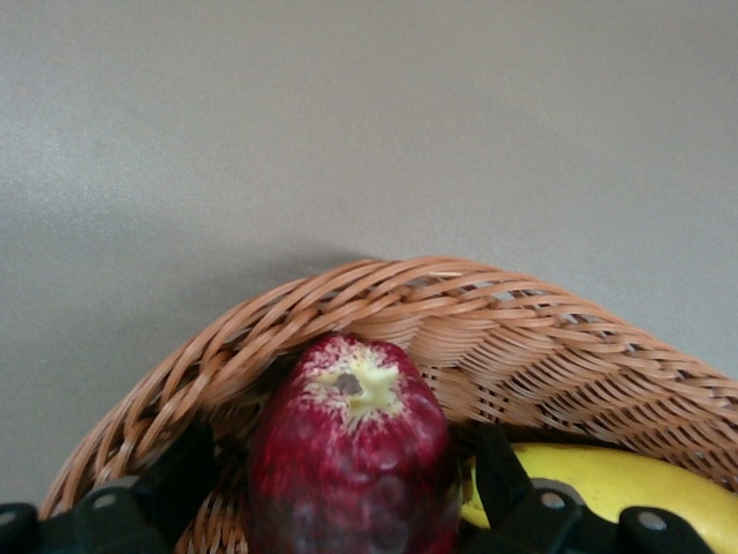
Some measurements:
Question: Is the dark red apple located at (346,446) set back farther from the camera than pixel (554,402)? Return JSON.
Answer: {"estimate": false}

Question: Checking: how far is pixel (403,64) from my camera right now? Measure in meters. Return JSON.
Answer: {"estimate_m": 0.201}

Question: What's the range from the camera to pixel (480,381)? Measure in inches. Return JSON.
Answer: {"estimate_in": 7.3}

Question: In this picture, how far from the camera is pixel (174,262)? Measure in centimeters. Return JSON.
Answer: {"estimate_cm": 18.4}

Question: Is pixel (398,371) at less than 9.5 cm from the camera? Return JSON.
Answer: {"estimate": false}

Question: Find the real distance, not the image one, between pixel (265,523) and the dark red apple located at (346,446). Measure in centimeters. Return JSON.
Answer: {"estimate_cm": 3.3}

